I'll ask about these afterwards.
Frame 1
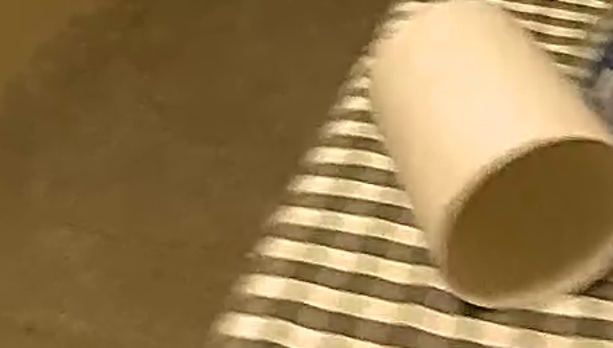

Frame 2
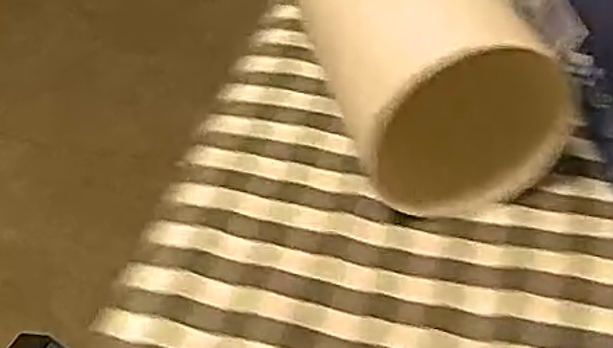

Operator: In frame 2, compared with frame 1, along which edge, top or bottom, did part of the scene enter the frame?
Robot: Bottom
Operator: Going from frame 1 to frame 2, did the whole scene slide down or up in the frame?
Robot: Up
